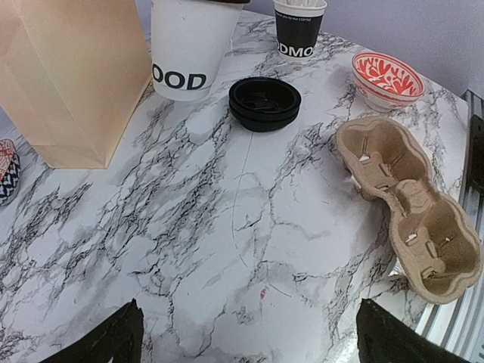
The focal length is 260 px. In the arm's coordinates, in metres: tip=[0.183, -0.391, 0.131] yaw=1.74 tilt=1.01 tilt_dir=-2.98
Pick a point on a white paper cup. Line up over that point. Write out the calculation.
White paper cup: at (192, 30)
Going straight down, the gripper lands at: (249, 328)
Error right in the image ≈ -0.040 m
Error up in the image ≈ 0.188 m
Image right, in the arm's axes = (cos(yaw), sin(yaw)) = (cos(1.74), sin(1.74)) = (-0.168, 0.986)
Image up, in the arm's axes = (-sin(yaw), cos(yaw)) = (-0.986, -0.168)
Move = error right × image right + error up × image up = -0.040 × (-0.168, 0.986) + 0.188 × (-0.986, -0.168) = (-0.179, -0.071) m
Target = tip + move = (0.183, -0.391) + (-0.179, -0.071) = (0.004, -0.462) m
Distance to move = √((-0.179)² + (-0.071)²) = 0.193 m
Lined up already (within 0.02 m)? 0.193 ≥ 0.02, so no
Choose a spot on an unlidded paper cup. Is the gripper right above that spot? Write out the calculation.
Unlidded paper cup: at (298, 23)
Going straight down, the gripper lands at: (249, 328)
Error right in the image ≈ 0.084 m
Error up in the image ≈ 0.390 m
Image right, in the arm's axes = (cos(yaw), sin(yaw)) = (cos(1.74), sin(1.74)) = (-0.168, 0.986)
Image up, in the arm's axes = (-sin(yaw), cos(yaw)) = (-0.986, -0.168)
Move = error right × image right + error up × image up = 0.084 × (-0.168, 0.986) + 0.390 × (-0.986, -0.168) = (-0.399, 0.017) m
Target = tip + move = (0.183, -0.391) + (-0.399, 0.017) = (-0.216, -0.374) m
Distance to move = √((-0.399)² + 0.017²) = 0.399 m
Lined up (within 0.02 m)? 0.399 ≥ 0.02, so no
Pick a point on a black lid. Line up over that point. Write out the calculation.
Black lid: at (265, 101)
Going straight down, the gripper lands at: (249, 328)
Error right in the image ≈ 0.025 m
Error up in the image ≈ 0.259 m
Image right, in the arm's axes = (cos(yaw), sin(yaw)) = (cos(1.74), sin(1.74)) = (-0.168, 0.986)
Image up, in the arm's axes = (-sin(yaw), cos(yaw)) = (-0.986, -0.168)
Move = error right × image right + error up × image up = 0.025 × (-0.168, 0.986) + 0.259 × (-0.986, -0.168) = (-0.260, -0.019) m
Target = tip + move = (0.183, -0.391) + (-0.260, -0.019) = (-0.077, -0.410) m
Distance to move = √((-0.260)² + (-0.019)²) = 0.261 m
Lined up already (within 0.02 m)? 0.261 ≥ 0.02, so no
